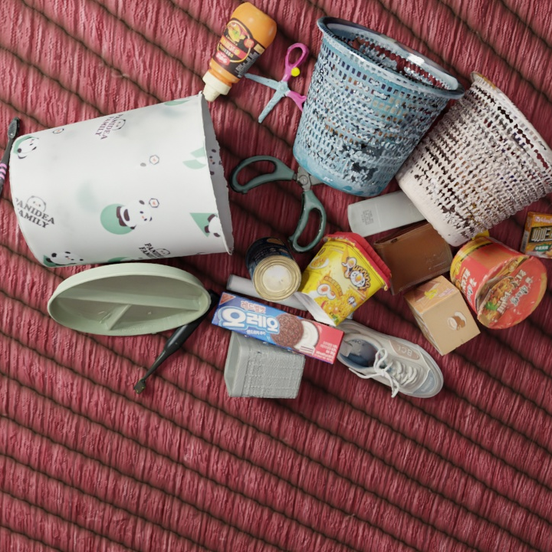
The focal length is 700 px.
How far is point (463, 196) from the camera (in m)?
1.174
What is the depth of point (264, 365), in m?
1.117
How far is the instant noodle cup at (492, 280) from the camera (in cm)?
117.9
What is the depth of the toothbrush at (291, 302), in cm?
116.8
